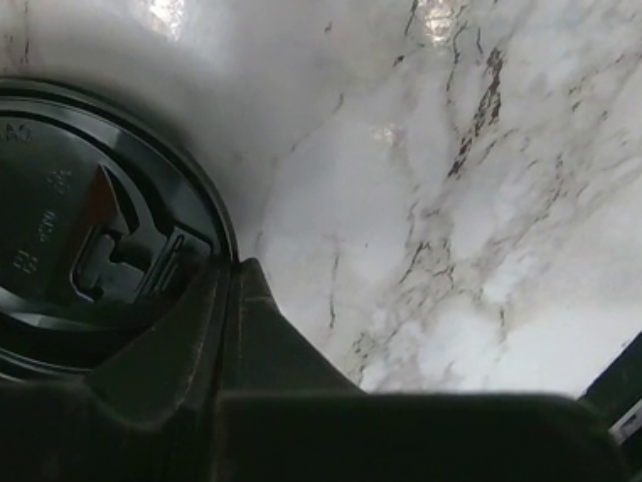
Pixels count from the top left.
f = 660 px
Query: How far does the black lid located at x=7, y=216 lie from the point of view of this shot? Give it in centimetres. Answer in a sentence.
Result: The distance from the camera to the black lid located at x=7, y=216 is 15.1 centimetres.
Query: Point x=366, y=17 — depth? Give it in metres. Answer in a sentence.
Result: From the lens, point x=366, y=17 is about 0.127 metres away.
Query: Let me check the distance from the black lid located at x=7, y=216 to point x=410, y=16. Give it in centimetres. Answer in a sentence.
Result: The segment joining the black lid located at x=7, y=216 and point x=410, y=16 has a length of 10.2 centimetres.
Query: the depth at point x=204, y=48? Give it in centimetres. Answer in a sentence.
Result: Relative to the camera, point x=204, y=48 sits at a depth of 13.1 centimetres.
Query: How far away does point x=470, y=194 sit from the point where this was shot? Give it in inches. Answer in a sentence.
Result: Point x=470, y=194 appears at a camera distance of 6.0 inches.
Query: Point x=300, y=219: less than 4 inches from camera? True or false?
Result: false
